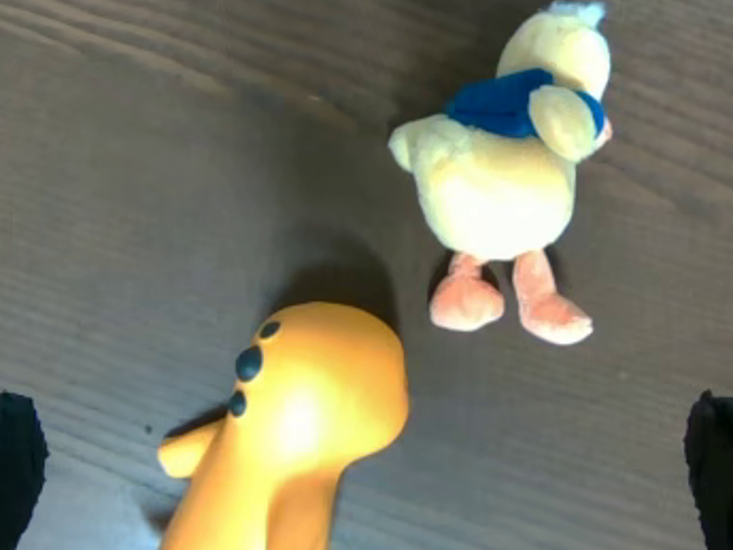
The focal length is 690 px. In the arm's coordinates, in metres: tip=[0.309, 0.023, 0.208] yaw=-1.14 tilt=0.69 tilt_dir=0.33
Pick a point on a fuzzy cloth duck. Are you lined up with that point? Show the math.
Fuzzy cloth duck: at (508, 170)
Going straight down, the gripper lands at: (316, 382)
Error right in the picture ≈ 0.072 m
Error up in the picture ≈ 0.079 m
Picture right, in the arm's axes = (cos(yaw), sin(yaw)) = (cos(-1.14), sin(-1.14)) = (0.418, -0.909)
Picture up, in the arm's axes = (-sin(yaw), cos(yaw)) = (0.909, 0.418)
Move = error right · picture right + error up · picture up = 0.072 · (0.418, -0.909) + 0.079 · (0.909, 0.418) = (0.102, -0.032) m
Goal = tip + move = (0.309, 0.023) + (0.102, -0.032) = (0.411, -0.009) m
Length of the move = √(0.102² + (-0.032)²) = 0.107 m
Lined up (within 0.02 m)? 0.107 ≥ 0.02, so no
